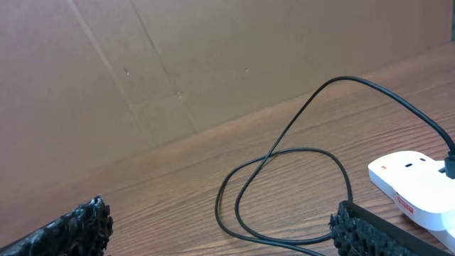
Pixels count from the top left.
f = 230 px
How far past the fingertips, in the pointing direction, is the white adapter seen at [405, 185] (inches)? 4.3 inches.
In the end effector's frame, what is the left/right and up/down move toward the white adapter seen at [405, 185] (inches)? Right 6.9 inches; down 2.9 inches.
